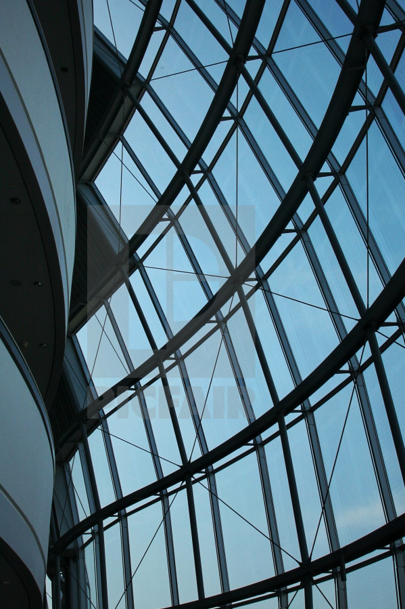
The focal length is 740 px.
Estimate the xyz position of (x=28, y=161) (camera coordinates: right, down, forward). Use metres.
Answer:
(-2.58, -2.11, 10.82)

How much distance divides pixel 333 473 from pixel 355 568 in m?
2.19

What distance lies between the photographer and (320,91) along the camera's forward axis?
15.6m

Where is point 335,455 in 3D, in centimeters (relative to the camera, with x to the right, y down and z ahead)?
(305, 346, 1735)

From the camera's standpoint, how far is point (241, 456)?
20549mm

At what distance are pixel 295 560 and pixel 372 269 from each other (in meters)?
7.43

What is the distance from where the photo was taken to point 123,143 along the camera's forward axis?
74.7ft

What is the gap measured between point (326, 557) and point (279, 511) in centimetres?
287

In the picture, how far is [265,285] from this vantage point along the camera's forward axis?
19.1 metres

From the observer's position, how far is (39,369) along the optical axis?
17.5 m

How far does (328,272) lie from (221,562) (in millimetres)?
9310

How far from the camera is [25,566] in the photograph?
34.4 ft

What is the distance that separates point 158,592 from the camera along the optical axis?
77.2 ft

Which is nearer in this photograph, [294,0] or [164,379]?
[294,0]

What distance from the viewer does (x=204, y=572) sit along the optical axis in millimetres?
21697

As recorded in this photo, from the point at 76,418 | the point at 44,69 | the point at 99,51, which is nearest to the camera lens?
the point at 44,69

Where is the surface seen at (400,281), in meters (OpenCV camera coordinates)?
(3.81, -0.45, 14.45)

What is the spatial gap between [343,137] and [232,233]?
4.95m

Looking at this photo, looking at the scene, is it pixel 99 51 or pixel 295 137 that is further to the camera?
pixel 99 51

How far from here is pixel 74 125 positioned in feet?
54.8

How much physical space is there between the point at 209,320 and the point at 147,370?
385 cm

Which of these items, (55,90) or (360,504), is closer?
(55,90)

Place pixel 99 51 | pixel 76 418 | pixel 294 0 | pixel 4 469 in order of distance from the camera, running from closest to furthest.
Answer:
pixel 4 469
pixel 294 0
pixel 99 51
pixel 76 418
